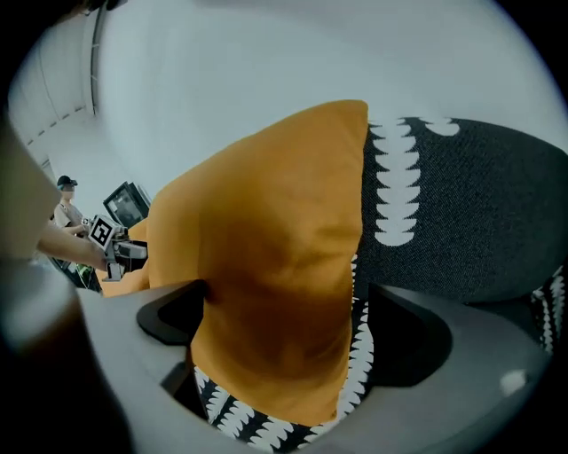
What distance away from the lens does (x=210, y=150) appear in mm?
287

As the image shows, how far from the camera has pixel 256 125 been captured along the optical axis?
0.721 ft

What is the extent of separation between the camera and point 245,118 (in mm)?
218

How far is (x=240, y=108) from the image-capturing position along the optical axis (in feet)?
0.680

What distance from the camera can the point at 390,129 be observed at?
116 millimetres

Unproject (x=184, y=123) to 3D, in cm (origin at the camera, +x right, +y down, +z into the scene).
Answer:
(-29.0, -29.3, 28.1)

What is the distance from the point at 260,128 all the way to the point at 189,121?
24.5cm

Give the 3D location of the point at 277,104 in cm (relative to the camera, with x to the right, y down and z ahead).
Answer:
(-1.1, -20.3, 18.1)

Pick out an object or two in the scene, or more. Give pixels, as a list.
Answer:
- pillow (276, 267)
- person (67, 208)

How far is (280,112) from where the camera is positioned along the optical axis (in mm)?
189

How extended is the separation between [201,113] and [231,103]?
10.9cm

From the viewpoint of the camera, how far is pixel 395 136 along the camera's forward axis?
4.47 inches

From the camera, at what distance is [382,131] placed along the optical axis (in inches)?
4.66
